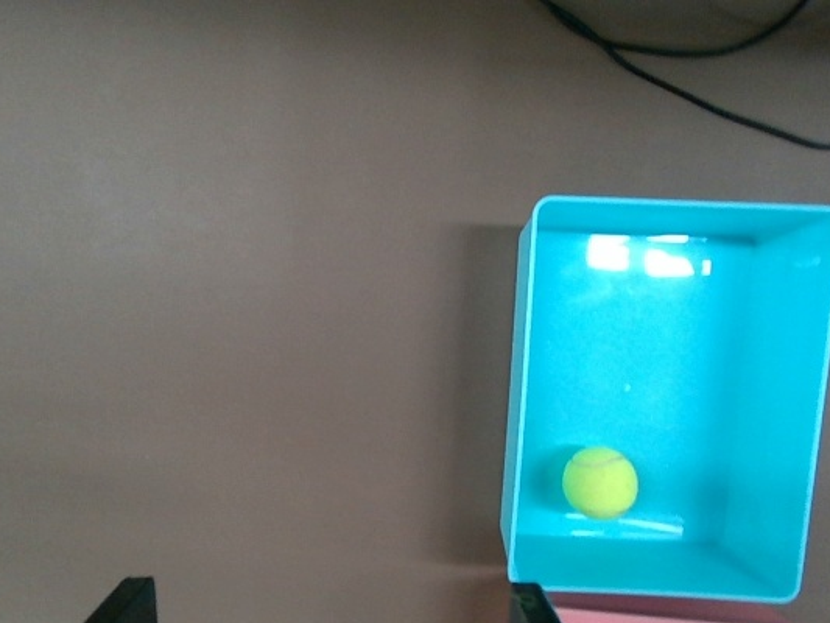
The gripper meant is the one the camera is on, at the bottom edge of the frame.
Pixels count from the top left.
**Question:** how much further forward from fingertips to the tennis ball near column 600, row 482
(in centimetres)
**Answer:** 36.0

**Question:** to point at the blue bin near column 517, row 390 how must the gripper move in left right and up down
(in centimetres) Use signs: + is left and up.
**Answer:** [-13.3, 0.8]

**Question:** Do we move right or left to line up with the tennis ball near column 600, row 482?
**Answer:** right

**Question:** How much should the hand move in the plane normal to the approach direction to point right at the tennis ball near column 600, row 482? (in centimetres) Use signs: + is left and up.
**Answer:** [-21.2, -7.6]

